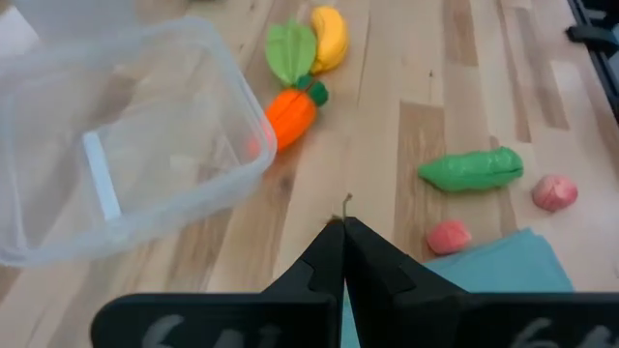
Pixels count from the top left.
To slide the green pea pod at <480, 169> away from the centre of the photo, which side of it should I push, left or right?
left
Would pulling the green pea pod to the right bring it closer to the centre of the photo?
no
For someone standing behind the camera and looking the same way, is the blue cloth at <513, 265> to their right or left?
right
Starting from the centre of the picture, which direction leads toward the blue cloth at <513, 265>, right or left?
right
